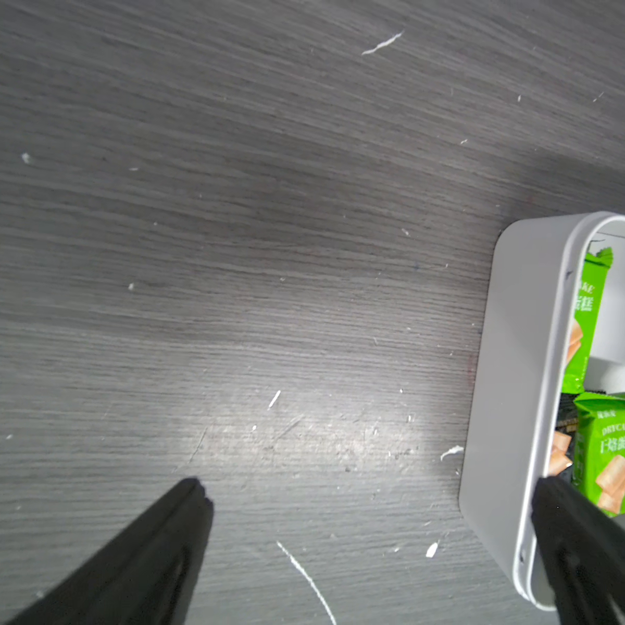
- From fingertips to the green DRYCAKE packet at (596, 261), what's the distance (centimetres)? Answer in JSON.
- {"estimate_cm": 17}
